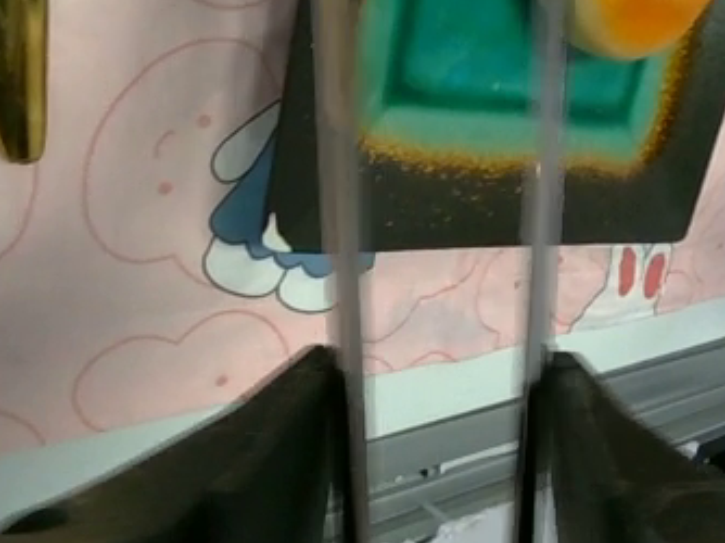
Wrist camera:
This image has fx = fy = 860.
Tell me by how much point (374,413) is farther from the camera than point (346,94). Roughly is fine. Write numbers in words.
Answer:
three inches
Does point (704,24) or point (478,457) sit farther from the camera?
Answer:
point (478,457)
Am I right that point (491,398) is closer to the camera than point (250,92), or not?
Answer:
no
